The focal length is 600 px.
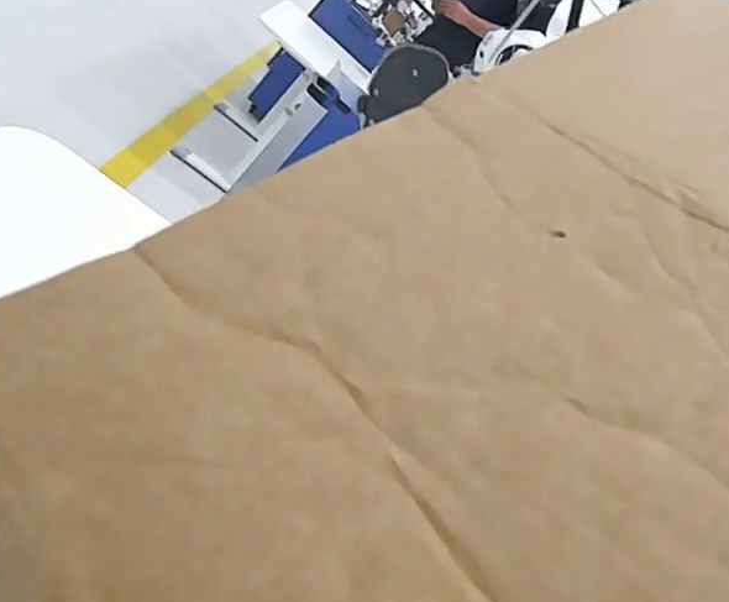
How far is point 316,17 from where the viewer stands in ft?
9.770

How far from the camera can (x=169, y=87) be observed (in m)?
2.718

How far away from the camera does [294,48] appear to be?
2.044 meters

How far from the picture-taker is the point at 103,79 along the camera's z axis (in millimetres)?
2349

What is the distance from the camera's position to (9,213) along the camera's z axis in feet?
1.647

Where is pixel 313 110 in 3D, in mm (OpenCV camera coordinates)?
(-107, -393, 1219)

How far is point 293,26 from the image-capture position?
2267 mm

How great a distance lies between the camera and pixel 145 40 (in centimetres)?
288.3

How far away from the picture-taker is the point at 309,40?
7.683ft

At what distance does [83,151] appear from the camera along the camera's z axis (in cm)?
194.9
